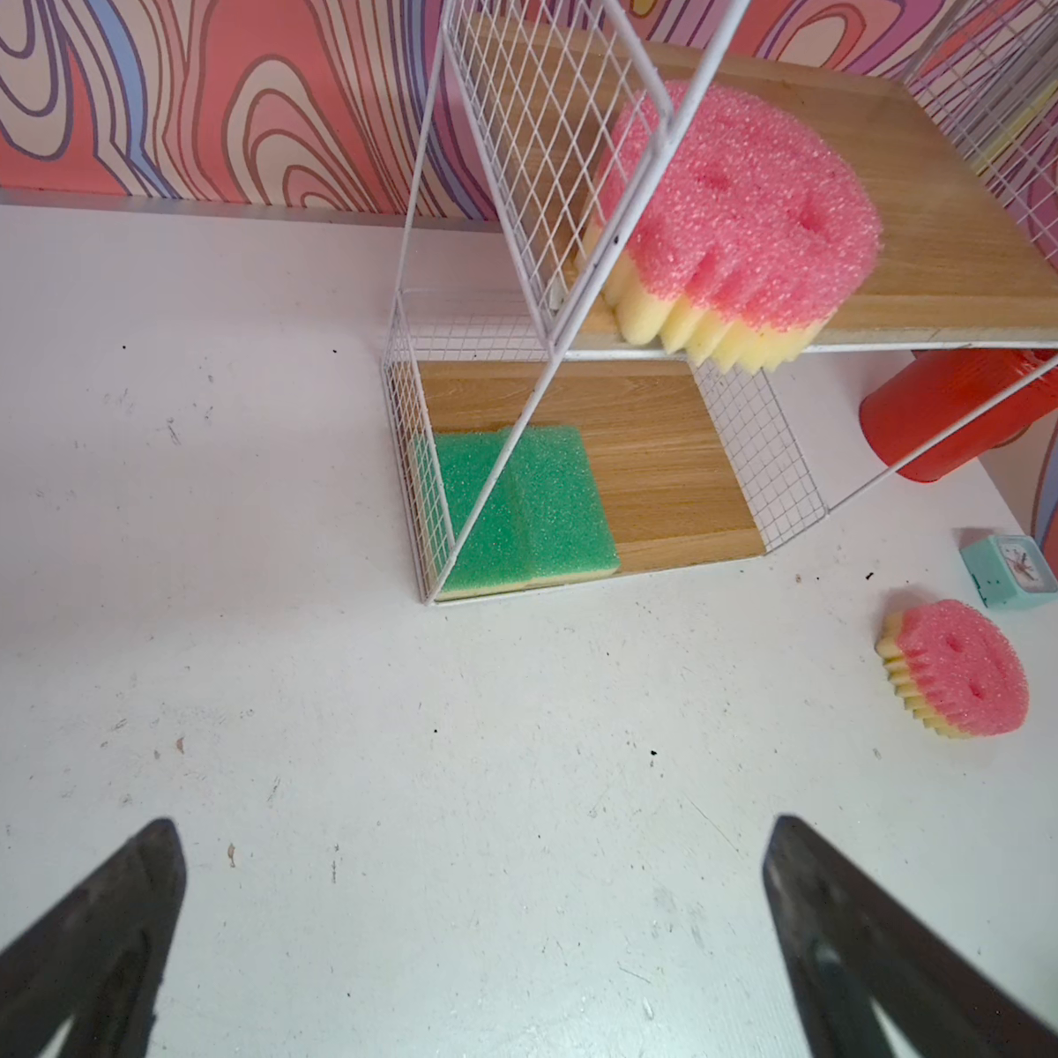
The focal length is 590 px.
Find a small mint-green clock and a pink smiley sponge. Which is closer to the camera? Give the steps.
Small mint-green clock: pixel (1017, 582), depth: about 52.7 cm
Pink smiley sponge: pixel (952, 663), depth: about 45.8 cm
Depths: 45.8 < 52.7
Closer: pink smiley sponge
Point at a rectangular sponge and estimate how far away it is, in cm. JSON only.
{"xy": [540, 538], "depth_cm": 41.9}
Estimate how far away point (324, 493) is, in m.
0.43
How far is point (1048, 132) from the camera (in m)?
0.61
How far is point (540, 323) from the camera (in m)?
0.21
